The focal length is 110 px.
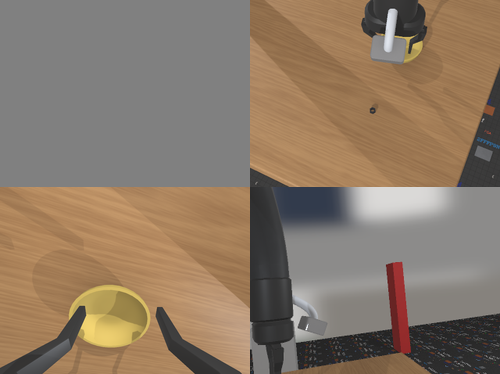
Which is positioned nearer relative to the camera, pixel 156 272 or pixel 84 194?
pixel 84 194

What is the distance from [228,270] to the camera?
0.12m

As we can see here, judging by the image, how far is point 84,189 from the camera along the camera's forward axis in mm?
85

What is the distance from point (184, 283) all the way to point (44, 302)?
0.16m

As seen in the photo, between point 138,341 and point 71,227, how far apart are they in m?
0.17

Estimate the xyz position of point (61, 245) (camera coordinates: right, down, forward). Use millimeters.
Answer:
(-58, -32, 102)

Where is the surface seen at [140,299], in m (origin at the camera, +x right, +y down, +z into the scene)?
(0.014, 0.017, 0.102)

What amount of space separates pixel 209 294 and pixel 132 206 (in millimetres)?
126

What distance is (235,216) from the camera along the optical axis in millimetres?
96

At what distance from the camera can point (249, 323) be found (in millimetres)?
153

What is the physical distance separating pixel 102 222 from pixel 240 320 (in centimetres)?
21.0

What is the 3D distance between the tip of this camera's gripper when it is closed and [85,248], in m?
0.07

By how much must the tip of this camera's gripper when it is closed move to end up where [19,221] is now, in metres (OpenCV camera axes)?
(-0.085, -0.074, 0.004)

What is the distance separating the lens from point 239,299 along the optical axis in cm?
13.5

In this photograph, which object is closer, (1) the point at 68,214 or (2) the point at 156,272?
(1) the point at 68,214

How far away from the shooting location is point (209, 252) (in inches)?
4.28

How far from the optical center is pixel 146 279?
11.9cm

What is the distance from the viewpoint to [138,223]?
0.315ft

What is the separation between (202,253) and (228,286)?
0.06 metres

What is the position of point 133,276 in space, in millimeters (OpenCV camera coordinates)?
(9, -4, 118)

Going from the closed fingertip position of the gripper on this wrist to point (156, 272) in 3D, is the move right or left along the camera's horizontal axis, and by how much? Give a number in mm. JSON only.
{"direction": "right", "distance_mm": 36}

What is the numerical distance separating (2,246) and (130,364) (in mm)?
228

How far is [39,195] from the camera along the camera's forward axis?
86 mm
